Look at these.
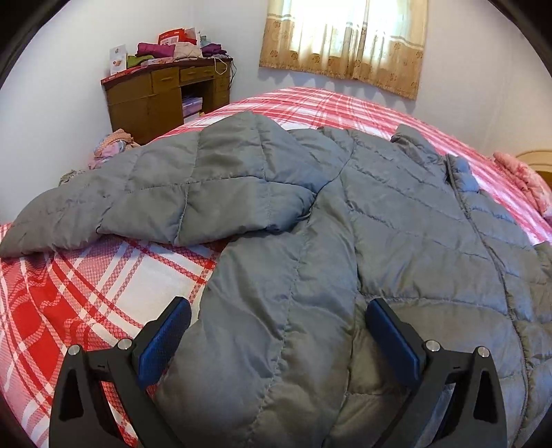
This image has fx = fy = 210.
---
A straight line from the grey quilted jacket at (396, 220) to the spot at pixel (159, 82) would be 1581 millimeters long.
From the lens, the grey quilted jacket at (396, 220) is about 162 millimeters away.
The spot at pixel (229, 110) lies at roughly 386 millimeters from the camera.
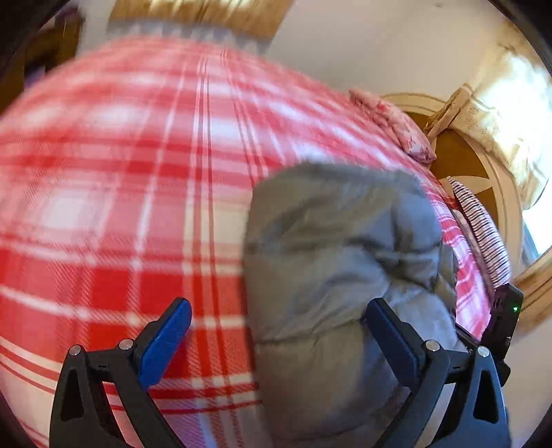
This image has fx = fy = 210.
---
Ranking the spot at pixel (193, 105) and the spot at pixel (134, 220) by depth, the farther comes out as the spot at pixel (193, 105).
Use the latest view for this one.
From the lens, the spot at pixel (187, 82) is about 315 millimeters away.
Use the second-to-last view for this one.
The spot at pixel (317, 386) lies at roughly 73 millimeters from the camera.
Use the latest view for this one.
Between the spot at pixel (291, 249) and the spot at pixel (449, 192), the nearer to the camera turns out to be the spot at pixel (291, 249).
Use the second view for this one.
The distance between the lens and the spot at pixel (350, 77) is 1606 millimeters.
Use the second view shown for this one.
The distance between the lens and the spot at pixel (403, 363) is 66 millimeters.
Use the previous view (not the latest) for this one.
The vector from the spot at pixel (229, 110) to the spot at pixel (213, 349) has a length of 448 millimeters.
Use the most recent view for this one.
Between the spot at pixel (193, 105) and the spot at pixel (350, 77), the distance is 2130 millimeters.
